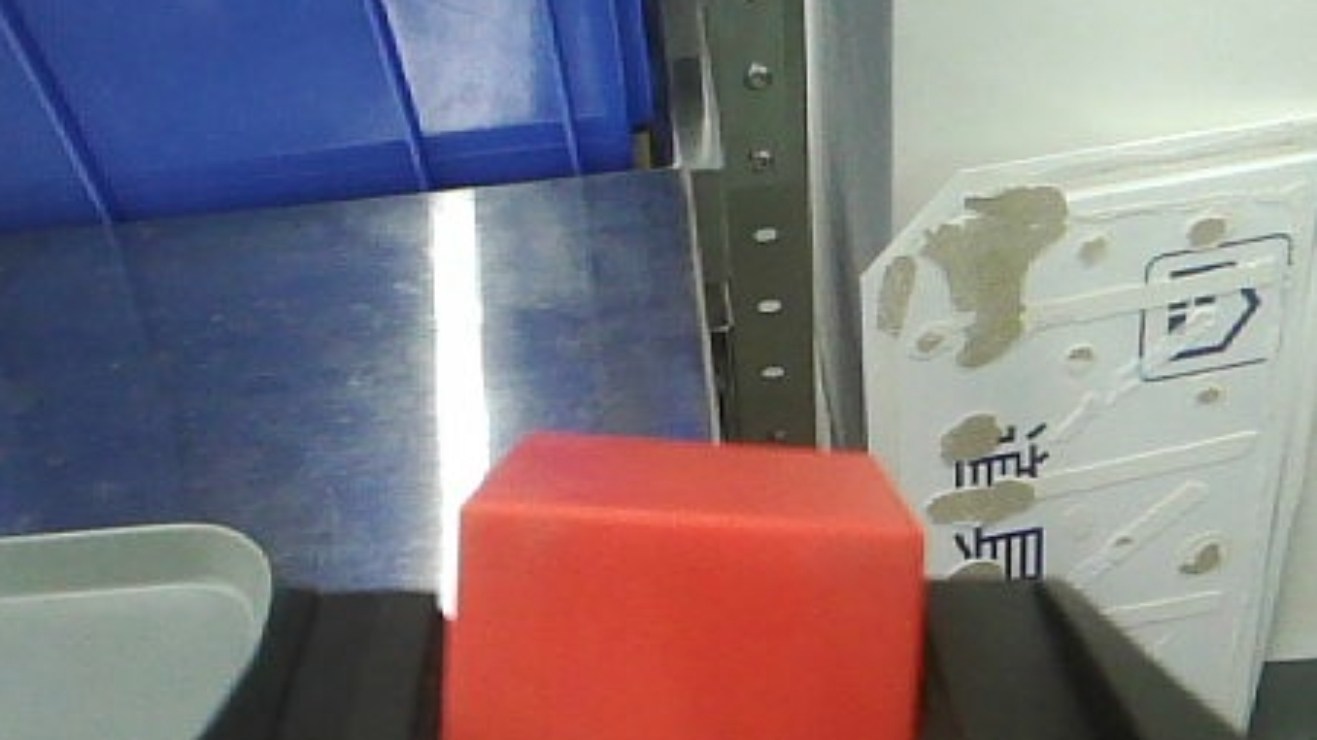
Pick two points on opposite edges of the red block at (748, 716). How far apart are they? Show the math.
Actual span ≈ 3.2 cm
Endpoints: (440, 698), (917, 726)
Span in the image = √((917 − 440)² + (726 − 698)²) = 478 px
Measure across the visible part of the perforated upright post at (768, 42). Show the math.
Actual span ≈ 5.0 cm
Endpoints: (706, 45), (805, 41)
Span in the image = √((805 − 706)² + (45 − 41)²) = 99 px
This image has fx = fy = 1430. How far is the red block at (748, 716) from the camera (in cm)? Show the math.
Depth = focal length × actual span / span in the image = 1430 × 3.2 / 478 = 9.6 cm
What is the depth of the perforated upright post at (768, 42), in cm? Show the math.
Depth = focal length × actual span / span in the image = 1430 × 5.0 / 99 = 72.2 cm
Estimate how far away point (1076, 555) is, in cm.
105.6
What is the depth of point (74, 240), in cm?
56.3
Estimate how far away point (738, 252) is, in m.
0.800
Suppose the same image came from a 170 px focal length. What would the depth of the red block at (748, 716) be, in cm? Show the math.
Depth = focal length × actual span / span in the image = 170 × 3.2 / 478 = 1.1 cm
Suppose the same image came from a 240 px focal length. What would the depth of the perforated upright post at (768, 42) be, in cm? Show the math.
Depth = focal length × actual span / span in the image = 240 × 5.0 / 99 = 12.1 cm
